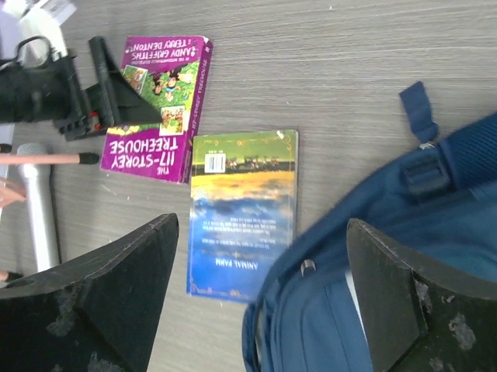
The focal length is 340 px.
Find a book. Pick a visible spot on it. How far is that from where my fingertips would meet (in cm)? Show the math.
Where the fingertips would meet: at (259, 225), depth ~ 14.9 cm
Book: at (243, 213), depth ~ 41.3 cm
Ahead = object depth - fingertip depth = 41.3 - 14.9 = 26.4 cm
Right of the fingertips ~ -2.6 cm
Down from the fingertips ~ 1.6 cm
Distance = sqrt(ahead**2 + right**2 + down**2) = sqrt(26.4**2 + (-2.6)**2 + 1.6**2) = 26.6 cm
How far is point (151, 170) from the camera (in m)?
0.450
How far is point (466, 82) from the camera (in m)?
0.341
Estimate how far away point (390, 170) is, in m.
0.314
